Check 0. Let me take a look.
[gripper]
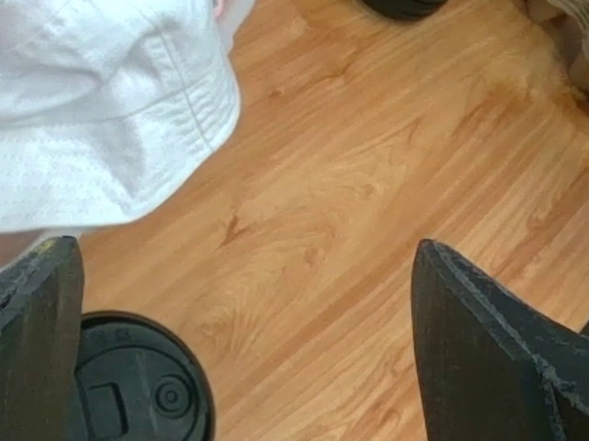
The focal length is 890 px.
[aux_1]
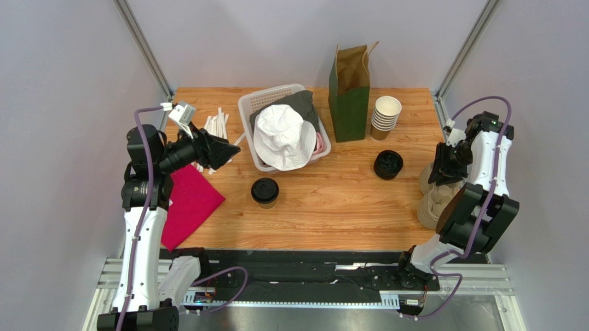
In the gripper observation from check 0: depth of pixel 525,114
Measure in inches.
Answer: 28.1
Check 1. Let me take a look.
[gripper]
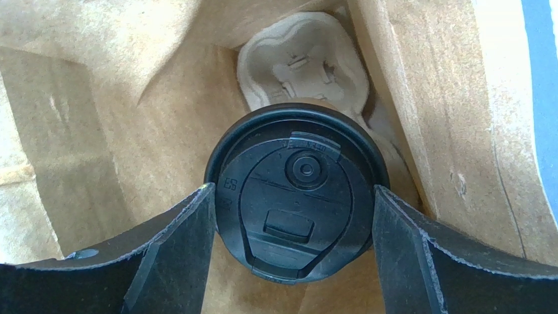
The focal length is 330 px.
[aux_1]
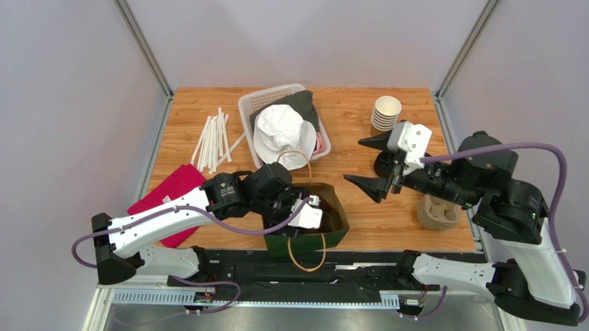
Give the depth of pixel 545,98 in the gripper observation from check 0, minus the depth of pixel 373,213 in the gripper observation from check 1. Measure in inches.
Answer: 23.5
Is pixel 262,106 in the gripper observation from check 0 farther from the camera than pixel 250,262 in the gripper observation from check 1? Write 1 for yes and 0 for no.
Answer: 1
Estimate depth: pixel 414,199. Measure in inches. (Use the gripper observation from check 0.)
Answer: 24.5
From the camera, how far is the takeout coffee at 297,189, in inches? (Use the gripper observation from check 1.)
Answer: 5.5
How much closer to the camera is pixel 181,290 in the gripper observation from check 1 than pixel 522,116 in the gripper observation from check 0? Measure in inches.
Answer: 24.0
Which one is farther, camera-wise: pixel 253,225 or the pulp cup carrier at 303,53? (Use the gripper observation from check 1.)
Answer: pulp cup carrier at 303,53
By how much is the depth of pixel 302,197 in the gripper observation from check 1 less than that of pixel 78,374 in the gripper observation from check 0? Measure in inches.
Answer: 8.7
